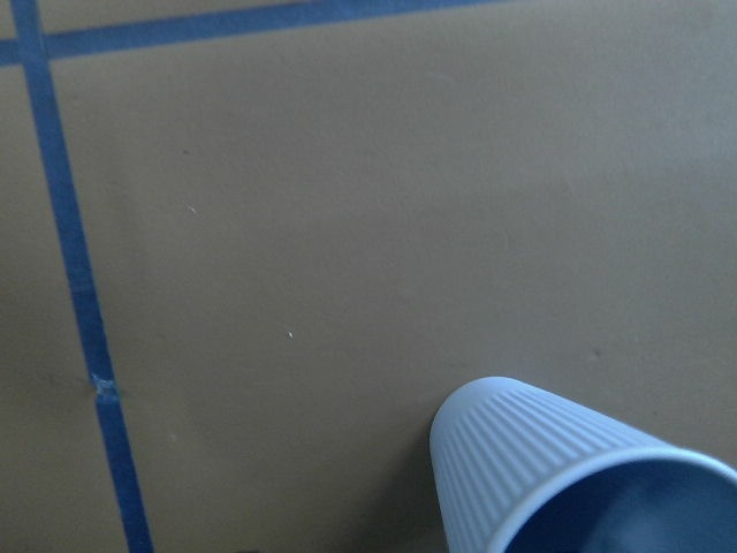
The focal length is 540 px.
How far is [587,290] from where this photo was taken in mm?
233

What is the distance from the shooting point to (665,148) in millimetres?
231

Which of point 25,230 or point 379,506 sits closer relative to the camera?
point 25,230

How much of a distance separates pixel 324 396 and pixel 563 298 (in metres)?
0.11

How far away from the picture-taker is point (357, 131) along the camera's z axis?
0.710ft

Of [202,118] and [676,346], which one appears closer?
[202,118]

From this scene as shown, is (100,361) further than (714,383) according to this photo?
No

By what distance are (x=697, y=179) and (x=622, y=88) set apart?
53 millimetres

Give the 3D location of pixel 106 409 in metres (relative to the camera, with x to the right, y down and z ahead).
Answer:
(-0.106, 0.052, 0.216)

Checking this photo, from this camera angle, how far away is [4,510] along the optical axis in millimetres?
215

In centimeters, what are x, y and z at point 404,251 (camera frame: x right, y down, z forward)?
(1.5, -1.2, 22.3)

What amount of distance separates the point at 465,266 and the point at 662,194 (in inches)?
3.66

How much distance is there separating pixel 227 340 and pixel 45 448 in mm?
84

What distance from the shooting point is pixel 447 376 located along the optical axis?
230 millimetres

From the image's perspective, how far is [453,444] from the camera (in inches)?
7.58

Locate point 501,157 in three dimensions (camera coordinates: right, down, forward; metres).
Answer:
(0.055, -0.051, 0.224)

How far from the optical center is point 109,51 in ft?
0.67

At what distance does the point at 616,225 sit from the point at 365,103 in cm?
12.0

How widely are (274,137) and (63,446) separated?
0.15 m

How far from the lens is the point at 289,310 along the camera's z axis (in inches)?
8.66

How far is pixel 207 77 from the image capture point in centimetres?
20.8
